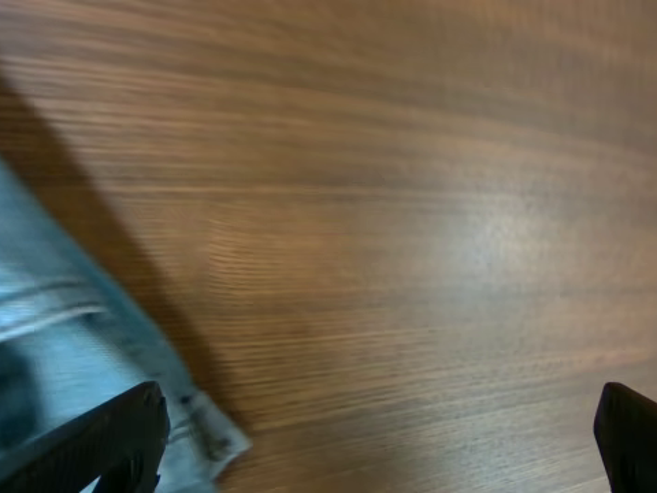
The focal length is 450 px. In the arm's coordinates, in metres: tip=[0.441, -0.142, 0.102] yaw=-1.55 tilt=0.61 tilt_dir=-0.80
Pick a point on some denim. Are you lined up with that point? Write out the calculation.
Denim: at (33, 296)
Going straight down, the gripper lands at: (265, 308)
Offset right in the image ≈ -0.083 m
Offset up in the image ≈ 0.012 m
Image right, in the arm's axes = (cos(yaw), sin(yaw)) = (cos(-1.55), sin(-1.55)) = (0.021, -1.000)
Image up, in the arm's axes = (-sin(yaw), cos(yaw)) = (1.000, 0.021)
Move = offset right × image right + offset up × image up = -0.083 × (0.021, -1.000) + 0.012 × (1.000, 0.021) = (0.010, 0.083) m
Goal = tip + move = (0.441, -0.142) + (0.010, 0.083) = (0.451, -0.059) m
Length of the move = √(0.010² + 0.083²) = 0.084 m
Lined up (within 0.02 m)? 0.084 ≥ 0.02, so no
